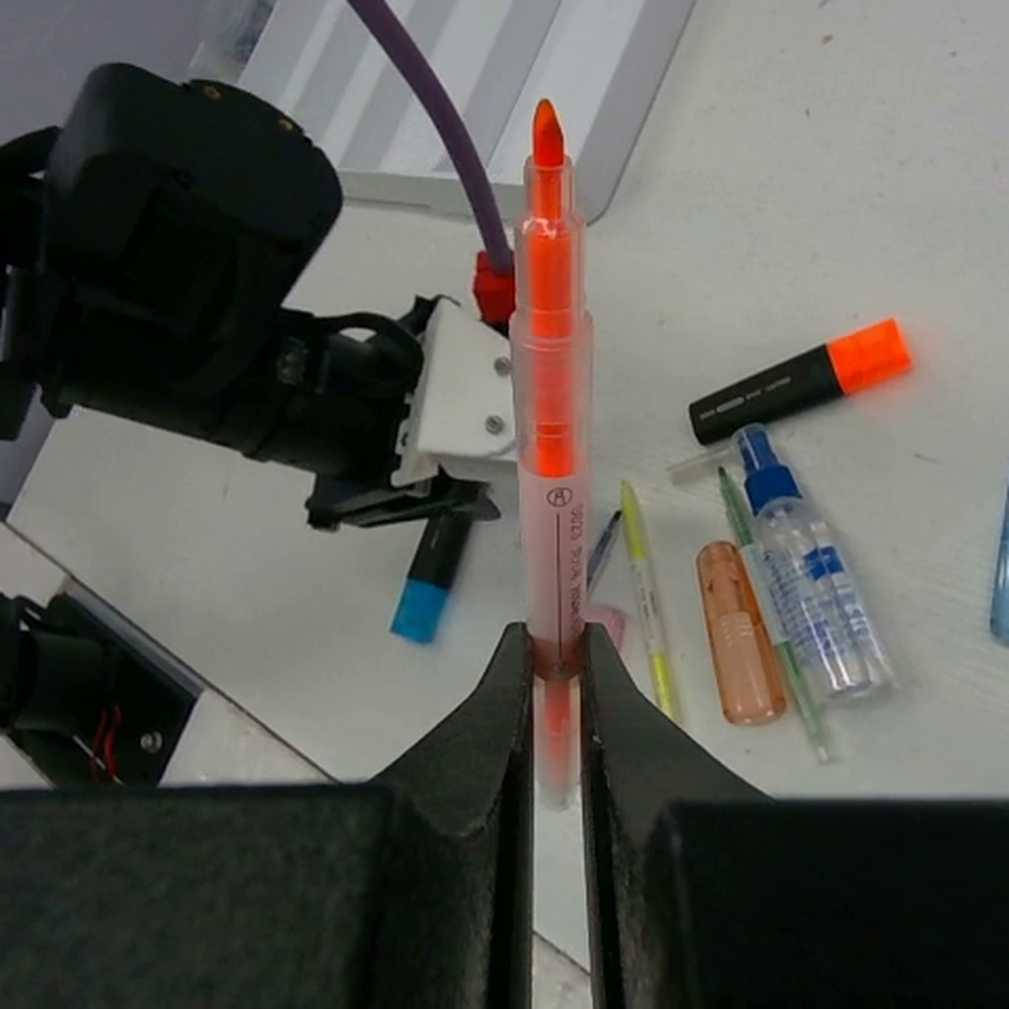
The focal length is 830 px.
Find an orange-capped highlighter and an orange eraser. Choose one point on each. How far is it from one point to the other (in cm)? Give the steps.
Orange-capped highlighter: pixel (806, 379), depth ≈ 38.6 cm
Orange eraser: pixel (732, 633), depth ≈ 37.3 cm
Gap in the image plane ≈ 12.3 cm
Depth gap = 38.6 - 37.3 = 1.3 cm
Straight-line distance = sqrt(gap in the image plane^2 + depth gap^2) = sqrt(12.3^2 + 1.3^2) = 12.4 cm
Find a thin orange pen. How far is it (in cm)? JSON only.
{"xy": [545, 398], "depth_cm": 10.3}
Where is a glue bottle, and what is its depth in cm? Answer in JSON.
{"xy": [806, 566], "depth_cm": 35.8}
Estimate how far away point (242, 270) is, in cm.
23.7
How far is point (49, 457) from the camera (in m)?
0.717
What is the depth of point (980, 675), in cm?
33.2
